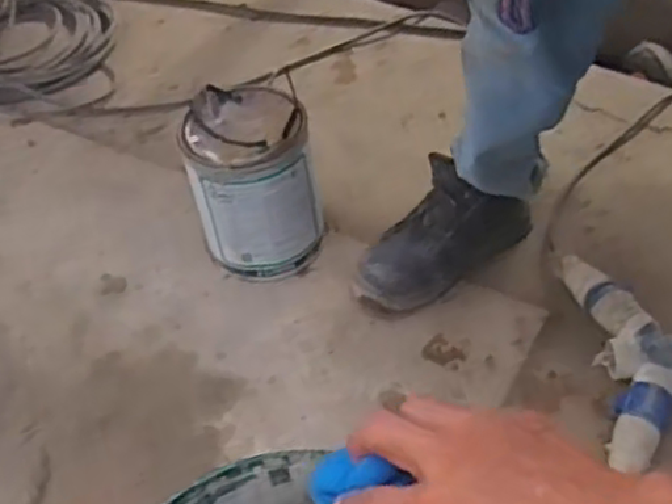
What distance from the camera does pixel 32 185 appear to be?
1398 mm

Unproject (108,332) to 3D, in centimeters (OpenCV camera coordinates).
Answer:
(-29.7, 10.5, 117.8)

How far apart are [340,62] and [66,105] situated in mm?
472

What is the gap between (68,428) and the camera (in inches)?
42.82

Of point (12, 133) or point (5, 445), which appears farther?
point (12, 133)

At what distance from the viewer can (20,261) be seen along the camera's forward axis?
4.189 feet

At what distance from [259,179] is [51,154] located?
523 millimetres

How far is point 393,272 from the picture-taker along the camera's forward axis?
43.54 inches

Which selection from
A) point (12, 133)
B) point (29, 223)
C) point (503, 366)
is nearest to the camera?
point (503, 366)

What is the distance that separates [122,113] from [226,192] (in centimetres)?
50.2

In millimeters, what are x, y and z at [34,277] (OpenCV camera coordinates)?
(-417, 35, 1254)

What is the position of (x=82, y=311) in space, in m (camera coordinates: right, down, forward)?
(-0.340, 0.080, 1.210)

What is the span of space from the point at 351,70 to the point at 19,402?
762mm

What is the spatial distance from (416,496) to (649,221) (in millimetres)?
843

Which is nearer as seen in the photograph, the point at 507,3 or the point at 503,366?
the point at 507,3

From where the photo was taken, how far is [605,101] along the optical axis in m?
1.427

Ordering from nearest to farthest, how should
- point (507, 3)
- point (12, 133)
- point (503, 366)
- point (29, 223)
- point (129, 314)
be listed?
point (507, 3)
point (503, 366)
point (129, 314)
point (29, 223)
point (12, 133)

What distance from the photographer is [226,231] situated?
44.33 inches

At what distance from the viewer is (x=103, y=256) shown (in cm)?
126.9

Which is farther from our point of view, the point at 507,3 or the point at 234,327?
the point at 234,327

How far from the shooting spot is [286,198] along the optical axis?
44.19 inches

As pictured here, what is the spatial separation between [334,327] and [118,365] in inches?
10.89

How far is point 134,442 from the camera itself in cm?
106.0
